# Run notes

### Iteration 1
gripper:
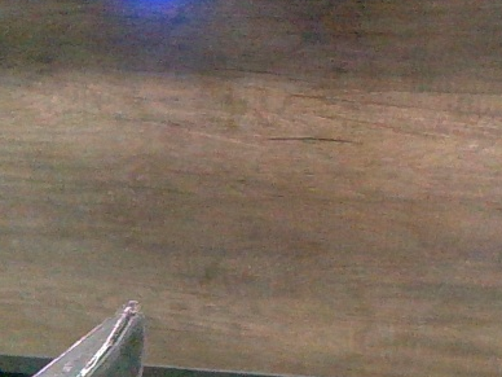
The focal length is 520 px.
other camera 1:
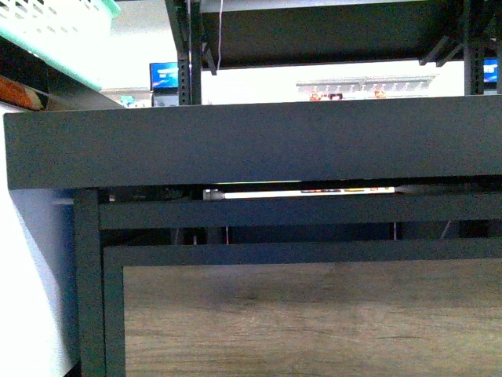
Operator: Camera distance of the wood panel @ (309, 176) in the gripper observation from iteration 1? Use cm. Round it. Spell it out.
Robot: forty-seven centimetres

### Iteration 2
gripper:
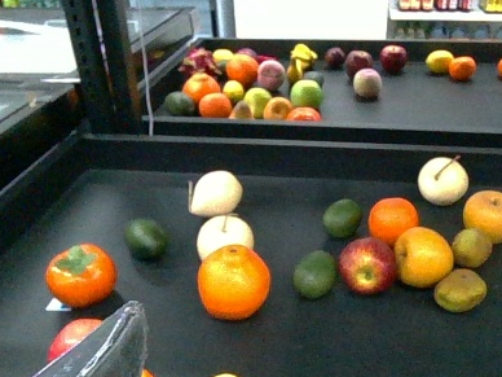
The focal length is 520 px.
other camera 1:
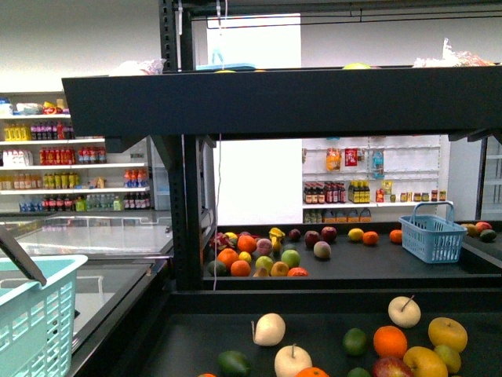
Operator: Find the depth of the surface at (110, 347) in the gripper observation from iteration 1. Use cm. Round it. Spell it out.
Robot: nine centimetres

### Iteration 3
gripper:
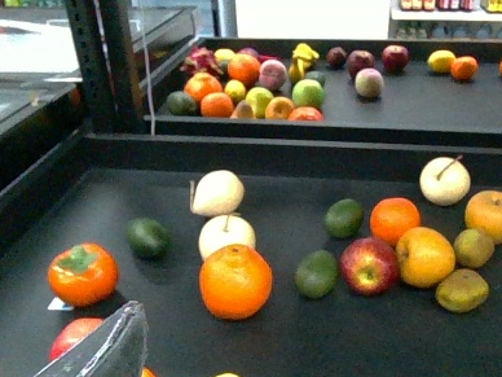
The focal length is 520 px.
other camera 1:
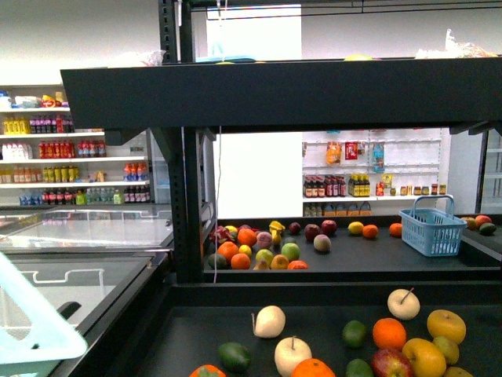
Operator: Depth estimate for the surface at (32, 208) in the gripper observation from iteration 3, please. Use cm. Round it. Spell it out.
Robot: ninety-six centimetres
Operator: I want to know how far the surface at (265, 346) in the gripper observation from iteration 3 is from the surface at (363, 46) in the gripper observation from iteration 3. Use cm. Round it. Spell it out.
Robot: one hundred fifty centimetres
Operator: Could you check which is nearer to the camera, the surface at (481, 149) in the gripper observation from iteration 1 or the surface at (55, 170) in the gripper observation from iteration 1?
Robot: the surface at (481, 149) in the gripper observation from iteration 1
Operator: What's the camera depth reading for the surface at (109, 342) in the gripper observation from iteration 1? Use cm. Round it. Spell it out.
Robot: nine centimetres
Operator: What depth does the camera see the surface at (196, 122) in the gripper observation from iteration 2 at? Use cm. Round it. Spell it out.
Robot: one hundred twenty-two centimetres
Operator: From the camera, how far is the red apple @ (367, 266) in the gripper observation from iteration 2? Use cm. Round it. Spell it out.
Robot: seventy-one centimetres
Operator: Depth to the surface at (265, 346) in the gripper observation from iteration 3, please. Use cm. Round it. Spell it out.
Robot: sixty-six centimetres
